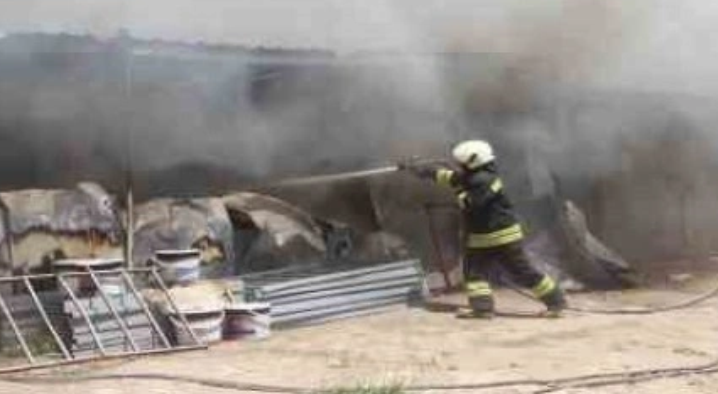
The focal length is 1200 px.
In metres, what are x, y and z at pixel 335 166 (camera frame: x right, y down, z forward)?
(-0.23, -0.29, 11.49)

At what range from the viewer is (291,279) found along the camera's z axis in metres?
9.97

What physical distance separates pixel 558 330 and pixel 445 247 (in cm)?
296

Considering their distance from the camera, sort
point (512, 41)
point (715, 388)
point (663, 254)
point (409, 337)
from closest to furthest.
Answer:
point (715, 388)
point (409, 337)
point (512, 41)
point (663, 254)

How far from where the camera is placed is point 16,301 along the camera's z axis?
28.6ft

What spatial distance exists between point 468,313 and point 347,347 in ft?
6.20

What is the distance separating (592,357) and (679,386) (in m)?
0.76

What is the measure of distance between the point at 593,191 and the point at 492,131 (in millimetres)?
2693

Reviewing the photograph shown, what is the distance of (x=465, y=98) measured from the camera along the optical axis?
1206 cm

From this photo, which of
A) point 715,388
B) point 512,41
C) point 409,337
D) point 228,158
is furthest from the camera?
point 512,41

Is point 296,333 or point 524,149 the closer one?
point 296,333

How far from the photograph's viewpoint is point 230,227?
10.1 m

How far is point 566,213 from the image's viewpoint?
12117 millimetres

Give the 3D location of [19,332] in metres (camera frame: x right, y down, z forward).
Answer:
(-2.40, 0.96, 8.37)

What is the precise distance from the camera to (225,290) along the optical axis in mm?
9464

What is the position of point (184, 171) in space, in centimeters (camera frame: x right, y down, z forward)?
(-152, -22, 1037)

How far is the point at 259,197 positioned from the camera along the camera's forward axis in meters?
10.7

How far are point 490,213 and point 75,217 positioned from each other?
3358 millimetres

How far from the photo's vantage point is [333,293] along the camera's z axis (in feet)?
33.3

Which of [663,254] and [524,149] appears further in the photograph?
[663,254]

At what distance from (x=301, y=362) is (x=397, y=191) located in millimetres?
4111

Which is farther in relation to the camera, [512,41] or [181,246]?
[512,41]

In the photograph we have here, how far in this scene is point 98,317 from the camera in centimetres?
857
